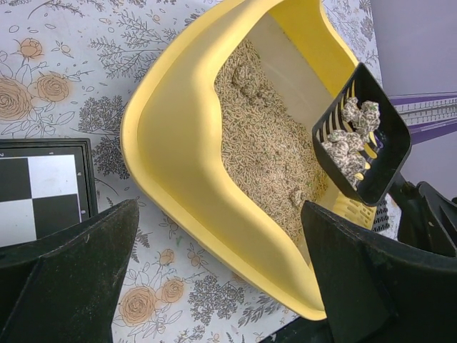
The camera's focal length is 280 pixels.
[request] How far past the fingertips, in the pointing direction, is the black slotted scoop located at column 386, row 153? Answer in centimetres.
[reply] 12.5 cm
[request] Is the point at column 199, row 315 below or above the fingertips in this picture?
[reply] below
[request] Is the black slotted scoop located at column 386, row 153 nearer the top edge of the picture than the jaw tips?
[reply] yes
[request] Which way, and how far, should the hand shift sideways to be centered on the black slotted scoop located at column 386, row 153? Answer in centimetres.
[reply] 17.4 cm right
